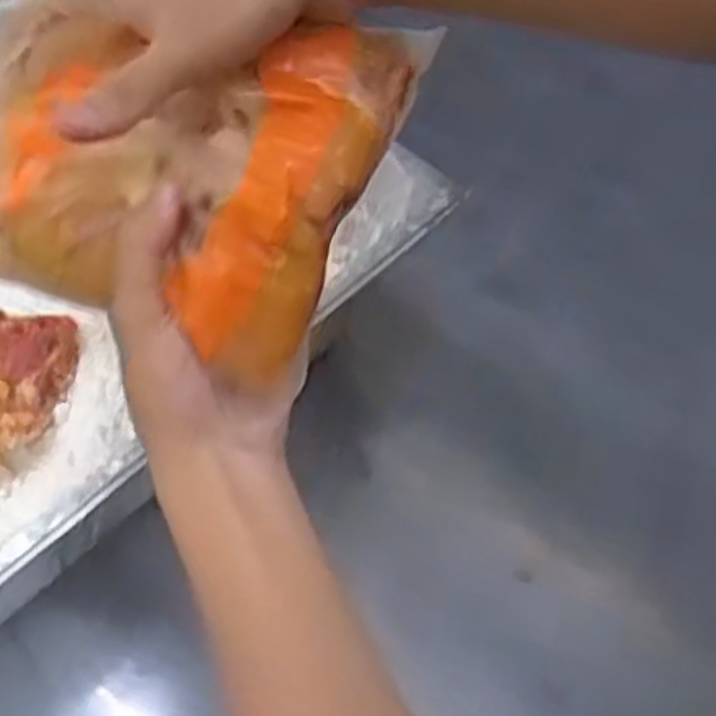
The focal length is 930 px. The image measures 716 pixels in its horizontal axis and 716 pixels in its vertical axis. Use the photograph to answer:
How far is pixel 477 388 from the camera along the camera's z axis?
0.74 metres

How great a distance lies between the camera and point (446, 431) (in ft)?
2.44

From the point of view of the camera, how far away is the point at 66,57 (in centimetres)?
39.0

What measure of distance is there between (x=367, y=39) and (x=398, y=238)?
188 millimetres

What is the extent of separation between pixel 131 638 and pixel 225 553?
0.22m

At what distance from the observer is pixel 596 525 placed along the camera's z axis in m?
0.74

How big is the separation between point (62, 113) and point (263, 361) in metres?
0.14

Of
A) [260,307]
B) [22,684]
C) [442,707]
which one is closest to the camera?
[260,307]

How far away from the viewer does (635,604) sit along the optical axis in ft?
2.41

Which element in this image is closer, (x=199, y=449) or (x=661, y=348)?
(x=199, y=449)

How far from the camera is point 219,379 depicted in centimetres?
36.8

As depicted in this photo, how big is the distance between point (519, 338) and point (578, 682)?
25.3 cm

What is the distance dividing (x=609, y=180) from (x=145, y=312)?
54.0cm

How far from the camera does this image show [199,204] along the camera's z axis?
14.07 inches

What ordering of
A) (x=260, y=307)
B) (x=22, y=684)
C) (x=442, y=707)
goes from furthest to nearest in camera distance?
(x=442, y=707)
(x=22, y=684)
(x=260, y=307)

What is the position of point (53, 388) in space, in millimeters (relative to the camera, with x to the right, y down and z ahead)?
(-192, 20, 559)

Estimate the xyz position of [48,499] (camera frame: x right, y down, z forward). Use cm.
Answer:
(-18.3, 8.4, 52.4)

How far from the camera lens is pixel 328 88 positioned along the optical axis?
372mm

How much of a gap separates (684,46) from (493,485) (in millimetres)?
437

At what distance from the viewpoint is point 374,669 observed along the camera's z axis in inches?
14.16

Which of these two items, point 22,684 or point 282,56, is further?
point 22,684

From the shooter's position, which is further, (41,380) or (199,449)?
(41,380)

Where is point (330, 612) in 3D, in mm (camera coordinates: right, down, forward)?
(-12, 98, 363)
